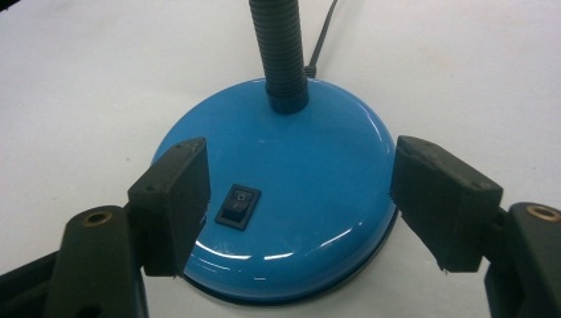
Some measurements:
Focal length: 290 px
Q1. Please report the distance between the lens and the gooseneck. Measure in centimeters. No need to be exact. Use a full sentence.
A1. The camera is separated from the gooseneck by 14cm.

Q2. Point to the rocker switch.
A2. (x=240, y=204)

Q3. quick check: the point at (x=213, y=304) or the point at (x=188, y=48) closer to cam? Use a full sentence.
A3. Of the point at (x=213, y=304) and the point at (x=188, y=48), the one in front from the camera's view is the point at (x=213, y=304).

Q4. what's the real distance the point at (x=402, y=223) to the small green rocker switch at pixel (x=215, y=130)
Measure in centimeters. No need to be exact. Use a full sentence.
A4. I can't answer that: there isn't a small green rocker switch in the photo.

